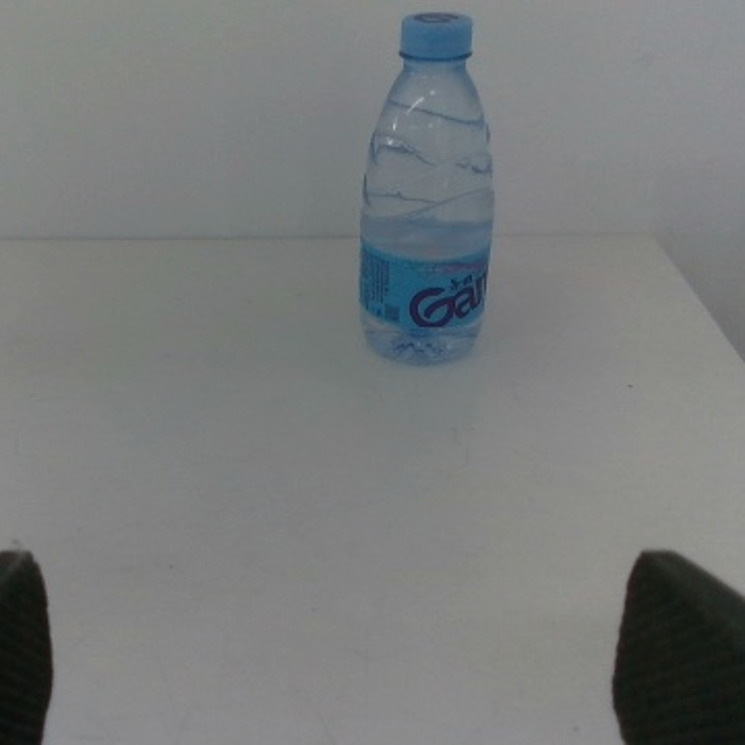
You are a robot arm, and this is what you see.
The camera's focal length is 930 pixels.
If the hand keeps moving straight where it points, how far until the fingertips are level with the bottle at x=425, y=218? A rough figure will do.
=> 0.34 m
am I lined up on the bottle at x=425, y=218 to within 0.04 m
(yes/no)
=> No
